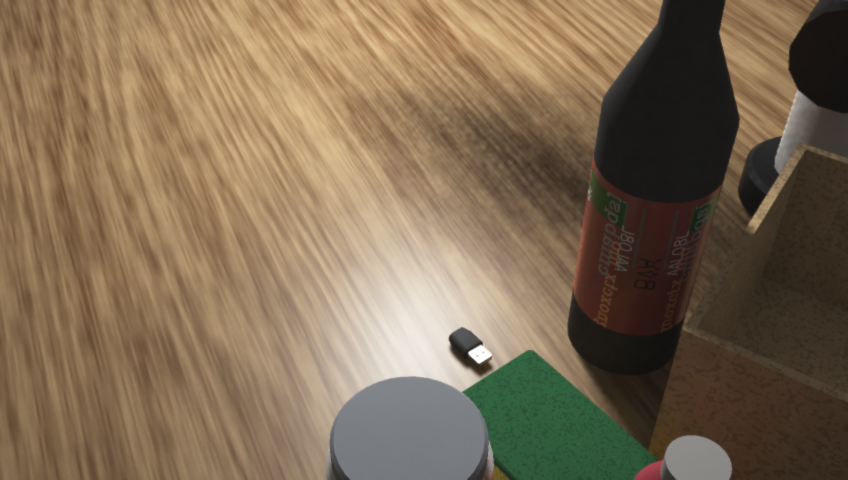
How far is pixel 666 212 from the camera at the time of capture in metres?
0.513

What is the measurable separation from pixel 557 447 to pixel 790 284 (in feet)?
0.820

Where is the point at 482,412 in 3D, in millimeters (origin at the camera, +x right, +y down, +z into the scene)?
(35, 103, 544)

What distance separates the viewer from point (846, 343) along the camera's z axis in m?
0.627

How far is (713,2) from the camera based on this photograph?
453 mm

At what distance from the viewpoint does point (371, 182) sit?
762 mm

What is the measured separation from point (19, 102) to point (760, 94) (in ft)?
2.277

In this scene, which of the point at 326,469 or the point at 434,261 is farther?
the point at 434,261

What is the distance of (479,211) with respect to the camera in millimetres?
735

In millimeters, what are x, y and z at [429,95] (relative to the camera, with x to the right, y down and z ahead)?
(5, -136, 859)

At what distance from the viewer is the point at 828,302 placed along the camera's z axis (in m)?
0.653

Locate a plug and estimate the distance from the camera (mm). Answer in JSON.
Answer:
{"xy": [469, 346], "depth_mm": 615}

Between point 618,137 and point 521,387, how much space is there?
0.164 metres

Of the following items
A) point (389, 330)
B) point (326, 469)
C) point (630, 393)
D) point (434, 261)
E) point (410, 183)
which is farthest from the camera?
point (410, 183)

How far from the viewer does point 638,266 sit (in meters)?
0.544

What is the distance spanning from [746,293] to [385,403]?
0.309 metres

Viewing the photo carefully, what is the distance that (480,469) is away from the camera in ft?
1.364

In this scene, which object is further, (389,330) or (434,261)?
(434,261)
